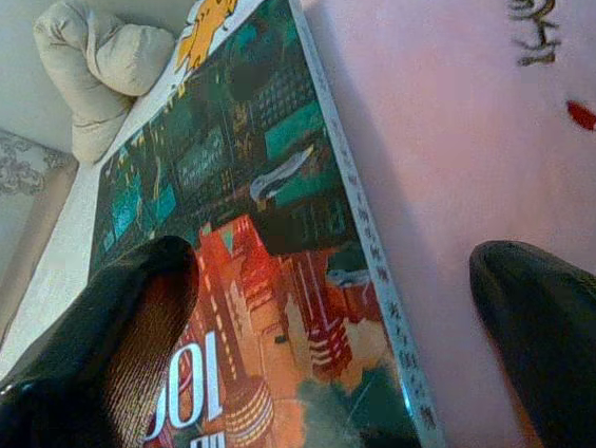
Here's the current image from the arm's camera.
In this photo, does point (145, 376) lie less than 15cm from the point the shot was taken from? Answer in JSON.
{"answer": true}
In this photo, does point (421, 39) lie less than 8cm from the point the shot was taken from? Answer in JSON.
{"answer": false}
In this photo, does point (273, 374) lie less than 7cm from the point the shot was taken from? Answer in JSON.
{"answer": false}
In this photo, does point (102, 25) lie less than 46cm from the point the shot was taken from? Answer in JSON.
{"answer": false}
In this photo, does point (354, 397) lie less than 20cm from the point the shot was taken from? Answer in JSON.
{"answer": true}
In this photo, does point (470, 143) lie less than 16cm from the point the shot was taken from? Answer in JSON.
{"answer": true}
